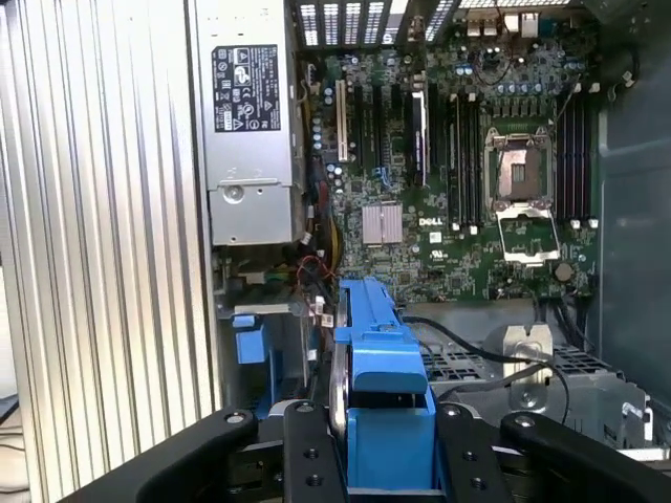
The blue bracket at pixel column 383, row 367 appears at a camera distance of 9.9 cm.
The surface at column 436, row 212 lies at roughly 47.8 cm from the camera.
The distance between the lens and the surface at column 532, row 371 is 38.1 cm.
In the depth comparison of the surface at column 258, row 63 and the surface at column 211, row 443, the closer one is the surface at column 211, row 443.
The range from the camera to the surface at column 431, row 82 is 46.6 cm.
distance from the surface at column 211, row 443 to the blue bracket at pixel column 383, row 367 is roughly 4.3 cm
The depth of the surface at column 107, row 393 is 51.8 cm.
